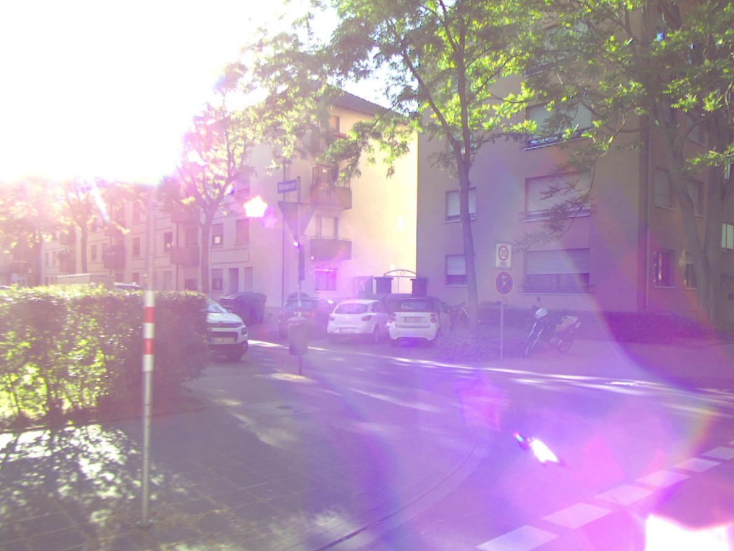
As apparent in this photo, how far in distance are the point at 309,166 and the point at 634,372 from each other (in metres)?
24.2

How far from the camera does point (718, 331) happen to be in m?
19.1

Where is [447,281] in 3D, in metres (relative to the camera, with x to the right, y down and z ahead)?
(3.74, 0.26, 28.48)

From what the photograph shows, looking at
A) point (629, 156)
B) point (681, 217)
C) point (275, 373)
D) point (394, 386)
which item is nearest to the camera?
point (394, 386)

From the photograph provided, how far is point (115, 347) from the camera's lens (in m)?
6.93

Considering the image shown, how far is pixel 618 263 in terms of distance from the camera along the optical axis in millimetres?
22312

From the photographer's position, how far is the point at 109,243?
54972mm

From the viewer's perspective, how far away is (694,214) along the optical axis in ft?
80.7

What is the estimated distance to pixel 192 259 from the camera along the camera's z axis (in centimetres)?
4082

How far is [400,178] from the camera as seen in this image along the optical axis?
126ft

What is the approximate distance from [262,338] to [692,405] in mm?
16105

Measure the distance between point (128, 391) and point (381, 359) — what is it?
26.7 feet

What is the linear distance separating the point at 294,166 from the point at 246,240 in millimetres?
5865

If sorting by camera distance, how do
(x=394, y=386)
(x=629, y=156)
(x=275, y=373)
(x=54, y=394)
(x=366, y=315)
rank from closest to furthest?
(x=54, y=394), (x=394, y=386), (x=275, y=373), (x=366, y=315), (x=629, y=156)

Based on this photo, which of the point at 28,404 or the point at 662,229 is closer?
the point at 28,404

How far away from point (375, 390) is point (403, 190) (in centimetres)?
3034

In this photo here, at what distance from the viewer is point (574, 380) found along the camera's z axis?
437 inches

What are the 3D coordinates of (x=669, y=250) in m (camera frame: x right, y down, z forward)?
(11.74, -0.92, 24.03)

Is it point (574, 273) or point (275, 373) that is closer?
point (275, 373)

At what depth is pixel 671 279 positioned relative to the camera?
2371 cm

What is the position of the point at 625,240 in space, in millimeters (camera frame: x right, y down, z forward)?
(9252, -1210, 22138)

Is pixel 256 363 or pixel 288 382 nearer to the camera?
pixel 288 382

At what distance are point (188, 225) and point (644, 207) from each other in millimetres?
30394
